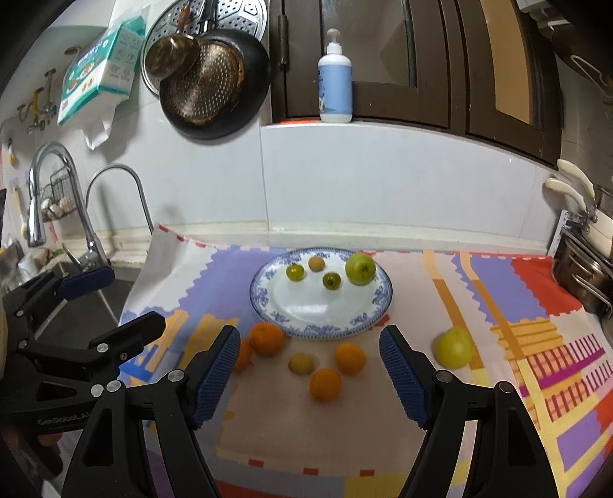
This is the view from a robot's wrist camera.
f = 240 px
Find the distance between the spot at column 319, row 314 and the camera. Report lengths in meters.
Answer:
0.321
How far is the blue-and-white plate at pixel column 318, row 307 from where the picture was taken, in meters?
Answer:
0.335
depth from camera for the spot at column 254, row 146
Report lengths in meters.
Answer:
0.378
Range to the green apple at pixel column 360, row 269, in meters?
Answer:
0.353
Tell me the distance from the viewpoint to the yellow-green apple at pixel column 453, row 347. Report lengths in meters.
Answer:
0.215
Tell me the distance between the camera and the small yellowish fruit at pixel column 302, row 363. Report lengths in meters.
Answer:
0.234
